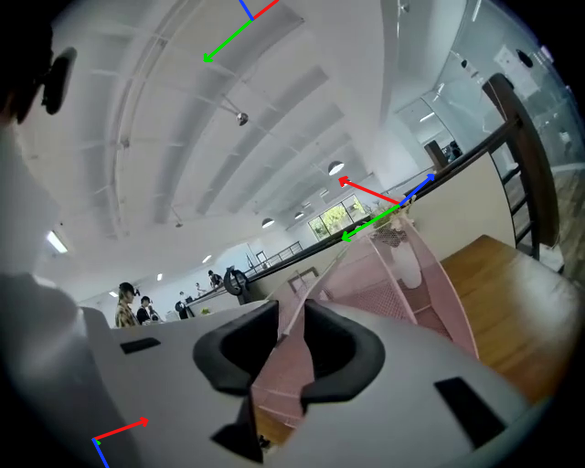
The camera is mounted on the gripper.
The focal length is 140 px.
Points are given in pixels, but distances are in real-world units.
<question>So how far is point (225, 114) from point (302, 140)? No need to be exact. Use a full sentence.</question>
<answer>The vector from point (225, 114) to point (302, 140) has a length of 2.4 m.</answer>
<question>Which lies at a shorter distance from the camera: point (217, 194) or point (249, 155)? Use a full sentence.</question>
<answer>In the depth comparison of point (217, 194) and point (249, 155), the closer one is point (249, 155).</answer>
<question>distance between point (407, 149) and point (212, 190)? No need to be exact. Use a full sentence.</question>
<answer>The direct distance between point (407, 149) and point (212, 190) works out to 5.0 m.</answer>
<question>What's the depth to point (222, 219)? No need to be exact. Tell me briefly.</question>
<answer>Point (222, 219) lies at roughly 5.0 m from the camera.</answer>
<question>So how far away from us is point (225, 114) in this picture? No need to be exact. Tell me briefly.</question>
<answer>Looking through the camera, point (225, 114) is about 2.0 m away.</answer>
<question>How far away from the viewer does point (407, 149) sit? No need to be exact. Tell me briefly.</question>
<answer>Measured from the camera, point (407, 149) is 2.0 m away.</answer>
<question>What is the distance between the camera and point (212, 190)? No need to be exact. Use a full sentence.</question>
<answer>The distance between the camera and point (212, 190) comes out to 3.7 m.</answer>
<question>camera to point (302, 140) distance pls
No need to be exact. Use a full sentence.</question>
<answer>The distance between the camera and point (302, 140) comes out to 3.7 m.</answer>
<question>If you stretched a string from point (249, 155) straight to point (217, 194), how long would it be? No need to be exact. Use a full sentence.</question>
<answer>The direct distance between point (249, 155) and point (217, 194) works out to 1.6 m.</answer>
